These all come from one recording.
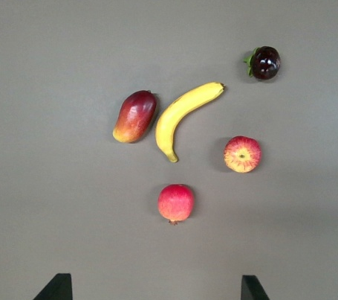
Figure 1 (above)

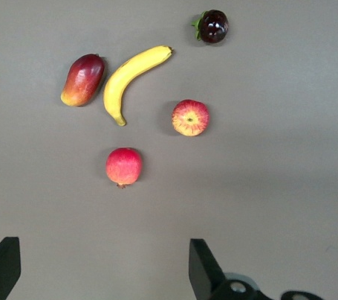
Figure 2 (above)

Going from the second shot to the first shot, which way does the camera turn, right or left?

Left.

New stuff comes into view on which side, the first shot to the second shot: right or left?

Right.

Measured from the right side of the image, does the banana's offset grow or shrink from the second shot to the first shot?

Shrink.

